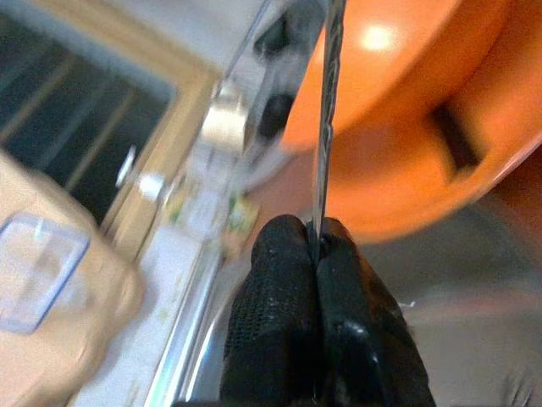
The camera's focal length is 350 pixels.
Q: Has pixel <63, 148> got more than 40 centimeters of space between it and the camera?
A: yes
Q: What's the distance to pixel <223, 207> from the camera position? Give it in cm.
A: 45.3 centimeters
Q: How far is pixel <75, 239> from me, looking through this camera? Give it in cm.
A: 44.1 centimeters
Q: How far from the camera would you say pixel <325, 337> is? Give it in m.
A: 0.061 meters
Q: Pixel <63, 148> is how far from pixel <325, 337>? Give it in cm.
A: 66.4 centimeters
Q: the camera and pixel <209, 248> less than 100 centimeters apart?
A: yes
